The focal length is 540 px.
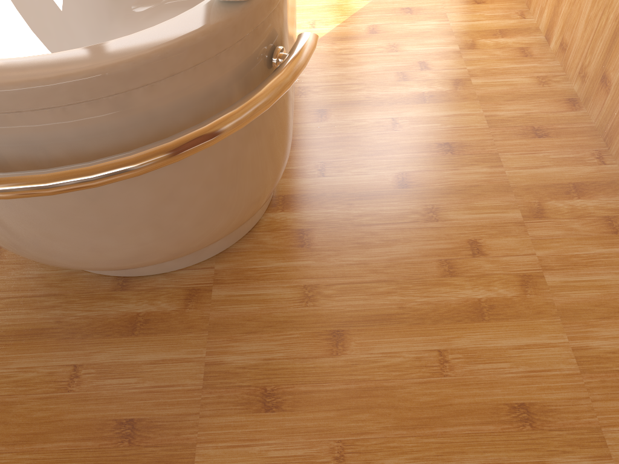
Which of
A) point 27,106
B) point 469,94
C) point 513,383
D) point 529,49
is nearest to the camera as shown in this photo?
point 27,106

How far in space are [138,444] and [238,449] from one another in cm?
21

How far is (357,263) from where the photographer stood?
1387mm

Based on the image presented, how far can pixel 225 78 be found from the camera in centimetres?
90

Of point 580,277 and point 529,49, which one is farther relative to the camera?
point 529,49

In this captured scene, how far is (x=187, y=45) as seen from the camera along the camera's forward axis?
31.9 inches

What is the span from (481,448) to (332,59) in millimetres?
1423

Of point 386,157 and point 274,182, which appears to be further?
point 386,157

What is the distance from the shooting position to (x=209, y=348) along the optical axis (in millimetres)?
1245

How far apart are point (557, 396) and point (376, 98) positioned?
1.10 metres

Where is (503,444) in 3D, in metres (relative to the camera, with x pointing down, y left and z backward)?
(0.43, -0.39, -1.09)

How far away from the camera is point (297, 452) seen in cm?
109

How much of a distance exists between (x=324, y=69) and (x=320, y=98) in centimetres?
17

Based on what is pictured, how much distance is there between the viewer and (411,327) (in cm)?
126

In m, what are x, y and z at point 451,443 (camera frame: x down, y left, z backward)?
(0.43, -0.29, -1.09)

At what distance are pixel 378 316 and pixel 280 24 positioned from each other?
0.69 metres

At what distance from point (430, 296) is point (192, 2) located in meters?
1.59

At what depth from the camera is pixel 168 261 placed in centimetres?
135

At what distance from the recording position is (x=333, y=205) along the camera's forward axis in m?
1.52

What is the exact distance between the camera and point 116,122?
2.74 feet

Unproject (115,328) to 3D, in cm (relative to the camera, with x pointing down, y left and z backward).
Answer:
(23, 47, -129)

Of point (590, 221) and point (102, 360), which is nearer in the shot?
point (102, 360)

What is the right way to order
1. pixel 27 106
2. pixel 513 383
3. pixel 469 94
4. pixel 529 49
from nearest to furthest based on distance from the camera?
pixel 27 106, pixel 513 383, pixel 469 94, pixel 529 49
